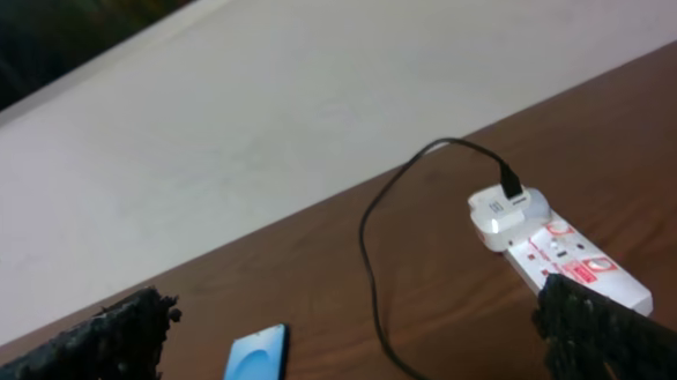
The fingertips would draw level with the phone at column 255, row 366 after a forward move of 206 mm.
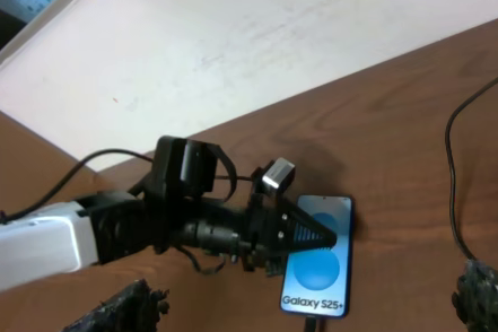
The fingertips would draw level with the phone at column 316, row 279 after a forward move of 265 mm.
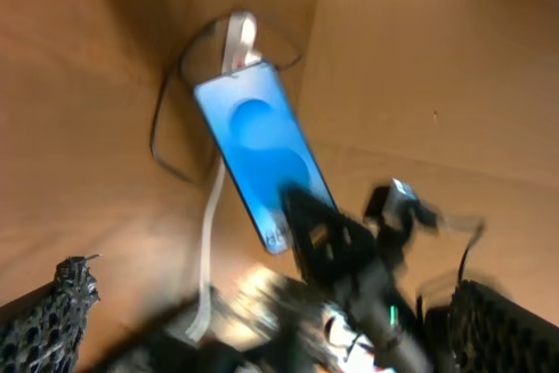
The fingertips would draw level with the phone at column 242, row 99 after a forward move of 219 mm.
